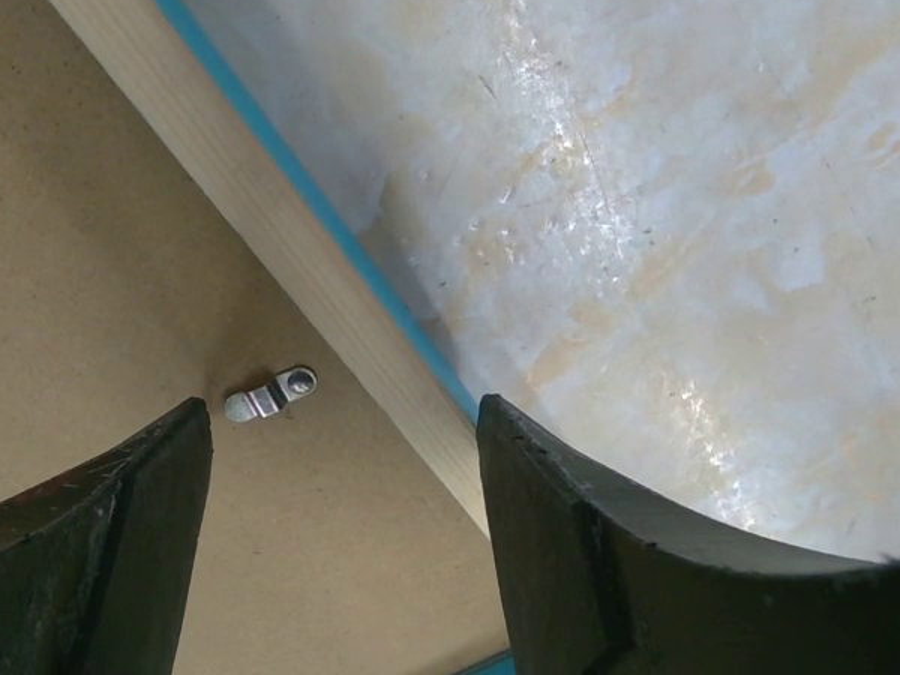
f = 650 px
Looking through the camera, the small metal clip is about 15.6 centimetres away.
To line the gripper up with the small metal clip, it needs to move 2.1 centimetres left.
